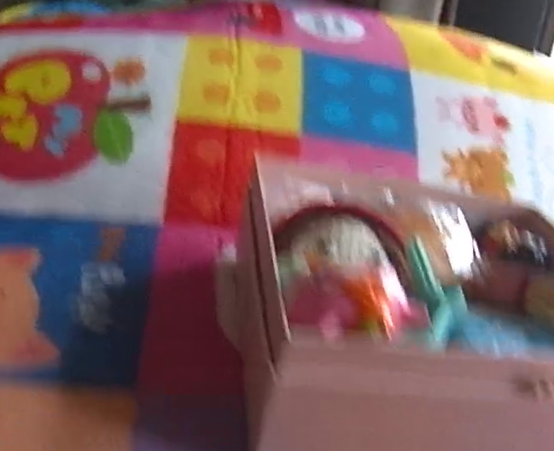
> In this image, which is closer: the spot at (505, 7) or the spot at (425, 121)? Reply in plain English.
Checking the spot at (505, 7) against the spot at (425, 121), the one with less depth is the spot at (425, 121).
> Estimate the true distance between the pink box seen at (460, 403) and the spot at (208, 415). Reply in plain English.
From the pink box seen at (460, 403) to the spot at (208, 415) it is 10.9cm.
